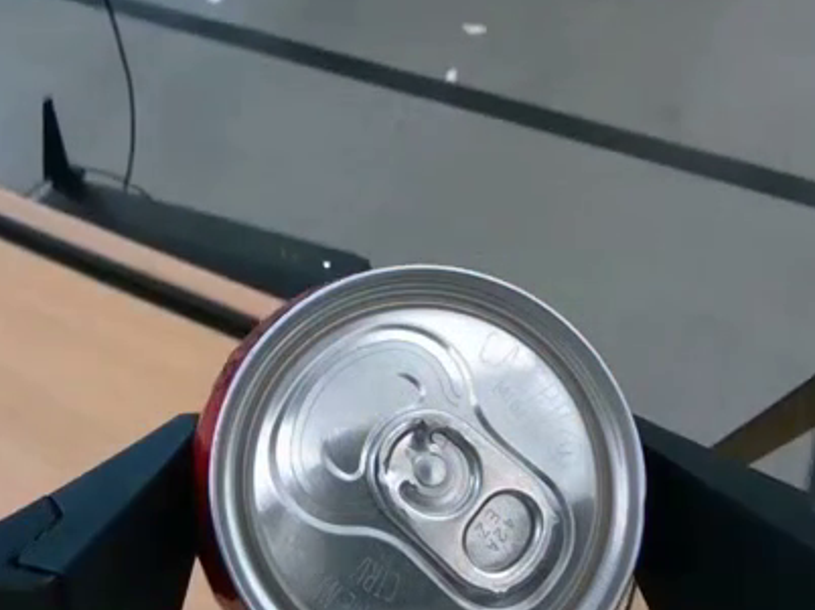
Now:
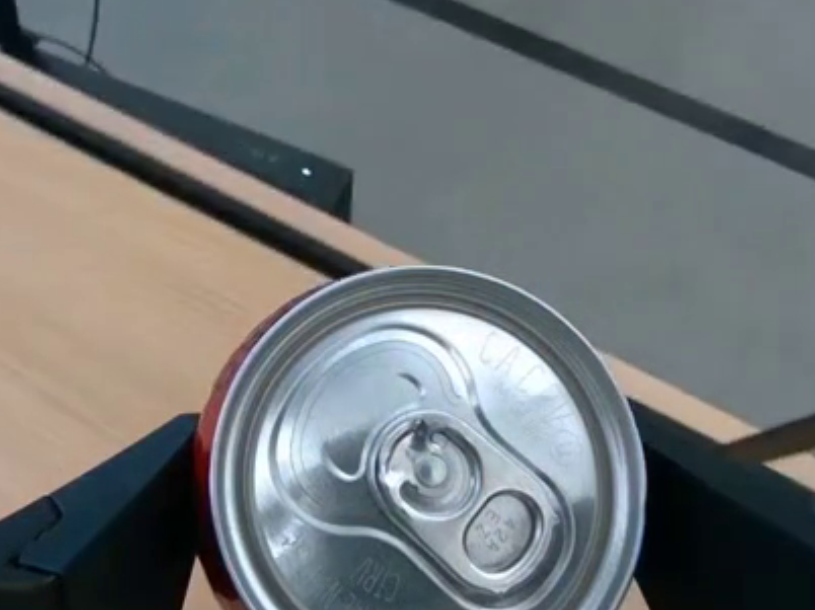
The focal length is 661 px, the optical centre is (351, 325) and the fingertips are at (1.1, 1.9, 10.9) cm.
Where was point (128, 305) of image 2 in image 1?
[161, 411]
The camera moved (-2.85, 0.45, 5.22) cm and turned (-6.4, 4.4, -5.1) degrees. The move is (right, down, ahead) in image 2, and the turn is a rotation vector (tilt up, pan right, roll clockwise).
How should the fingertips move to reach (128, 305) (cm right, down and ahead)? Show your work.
In image 1: (161, 411)
Lens distortion: small
Corrected for the turn = (161, 411) rotated by (6.4, -4.4, 5.1) degrees = (102, 318)
Parallax in x = 102 - 128 = -26 px
Pixels from centre = 102 - 351 = -249 px
Depth = (focal length · move right - pixels from centre · move ahead) / parallax = (661 · (-2.85) - (-249) · 5.22) / (-26) = (-1883.85 - (-1299.78)) / (-26) = -584.07 / (-26) = 22.5 cm
Right of the camera = (x - centre x) · depth / focal length = (128 - 351) · 22.5 / 661 = -7.6 cm
Down from the camera = (y - centre y) · depth / focal length = (305 - 325) · 22.5 / 661 = -0.7 cm
Offset = (right, down, depth) - fingertips = (-7.6, -0.7, 22.5) - (1.1, 1.9, 10.9) = (-8.7, -2.6, 11.6) cm
Would the fingertips close on that exact spot? no
